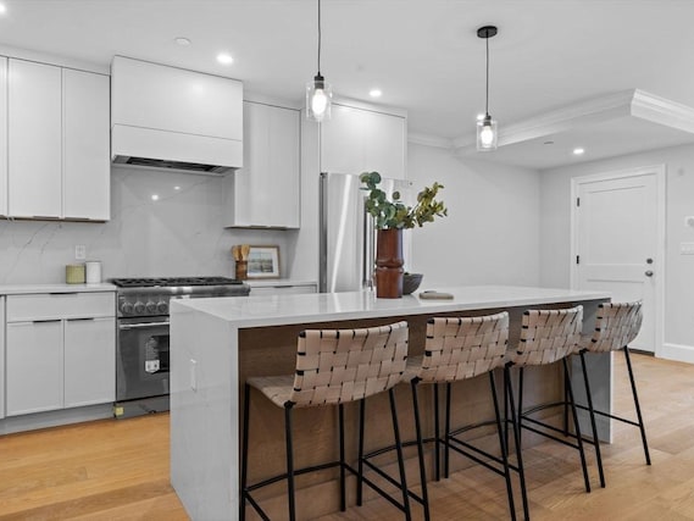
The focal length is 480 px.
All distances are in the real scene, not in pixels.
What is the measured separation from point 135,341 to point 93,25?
81.1 inches

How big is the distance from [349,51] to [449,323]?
2.29 m

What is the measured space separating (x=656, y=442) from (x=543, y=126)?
3.10 metres

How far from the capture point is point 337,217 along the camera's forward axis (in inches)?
165

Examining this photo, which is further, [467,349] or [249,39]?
[249,39]

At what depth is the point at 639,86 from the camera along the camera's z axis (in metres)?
4.04

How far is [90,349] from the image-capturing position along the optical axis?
3.27 metres

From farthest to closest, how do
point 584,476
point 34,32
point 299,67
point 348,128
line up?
point 348,128
point 299,67
point 34,32
point 584,476

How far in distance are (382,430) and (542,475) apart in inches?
36.0

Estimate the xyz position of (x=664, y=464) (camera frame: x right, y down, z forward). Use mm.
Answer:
(1734, 1114, 2679)

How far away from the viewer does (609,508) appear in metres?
2.21

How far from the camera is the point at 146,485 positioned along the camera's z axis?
7.80ft

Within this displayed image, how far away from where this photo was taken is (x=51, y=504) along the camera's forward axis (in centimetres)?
219

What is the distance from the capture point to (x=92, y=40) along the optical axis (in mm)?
3162

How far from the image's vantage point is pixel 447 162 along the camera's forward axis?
231 inches

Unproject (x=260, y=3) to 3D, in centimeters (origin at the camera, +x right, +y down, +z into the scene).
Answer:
(-49, -145, 273)

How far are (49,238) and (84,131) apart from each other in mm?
865

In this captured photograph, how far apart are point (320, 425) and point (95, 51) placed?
2955mm

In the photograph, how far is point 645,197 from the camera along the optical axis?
555 cm

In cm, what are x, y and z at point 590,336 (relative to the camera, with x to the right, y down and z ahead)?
(136, 42, 272)

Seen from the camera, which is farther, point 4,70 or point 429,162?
point 429,162

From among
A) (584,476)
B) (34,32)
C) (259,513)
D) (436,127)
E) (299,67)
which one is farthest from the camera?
(436,127)
